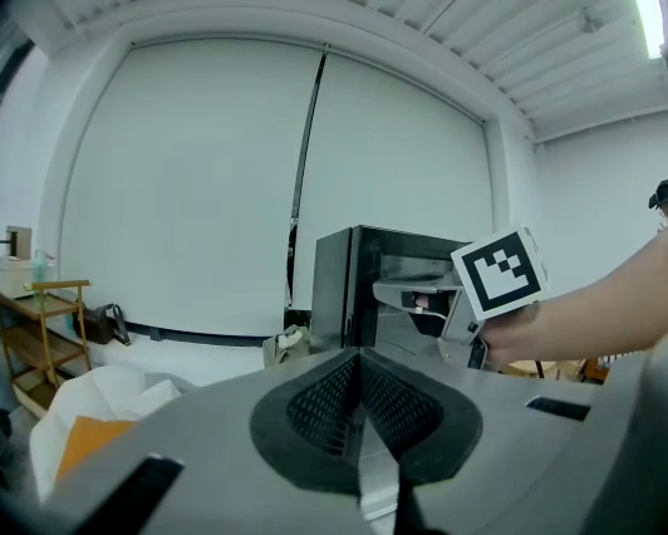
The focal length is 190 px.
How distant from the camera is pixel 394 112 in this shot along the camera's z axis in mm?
1125

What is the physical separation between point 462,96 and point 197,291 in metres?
2.62

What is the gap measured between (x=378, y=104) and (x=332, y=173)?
70.6cm

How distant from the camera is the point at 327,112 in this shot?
1023 mm

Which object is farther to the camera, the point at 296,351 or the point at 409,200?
the point at 409,200

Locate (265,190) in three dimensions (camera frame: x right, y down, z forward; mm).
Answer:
(-381, -418, 972)

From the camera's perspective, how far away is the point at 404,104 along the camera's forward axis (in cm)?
114.0

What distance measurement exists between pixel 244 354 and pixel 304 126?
1406 millimetres

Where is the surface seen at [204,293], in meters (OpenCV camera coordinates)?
(-0.703, 0.144, 0.935)

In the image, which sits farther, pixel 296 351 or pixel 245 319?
pixel 245 319

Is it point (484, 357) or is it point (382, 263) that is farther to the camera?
point (382, 263)

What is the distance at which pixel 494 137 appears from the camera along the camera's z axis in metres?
1.28

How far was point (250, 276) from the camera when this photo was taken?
998mm

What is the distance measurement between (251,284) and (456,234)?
58.67 inches

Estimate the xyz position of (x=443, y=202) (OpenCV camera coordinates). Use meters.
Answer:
(0.841, -0.498, 1.266)

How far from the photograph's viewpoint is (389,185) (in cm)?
115.9

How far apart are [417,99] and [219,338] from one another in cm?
228.7

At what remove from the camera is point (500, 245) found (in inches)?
4.62

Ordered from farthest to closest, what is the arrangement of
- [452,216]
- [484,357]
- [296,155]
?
[452,216] > [296,155] > [484,357]

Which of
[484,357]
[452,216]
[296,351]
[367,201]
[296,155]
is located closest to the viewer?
[484,357]

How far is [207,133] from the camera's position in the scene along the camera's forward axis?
0.84 metres

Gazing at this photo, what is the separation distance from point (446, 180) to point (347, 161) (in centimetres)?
83.1

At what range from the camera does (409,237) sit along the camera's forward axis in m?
0.29
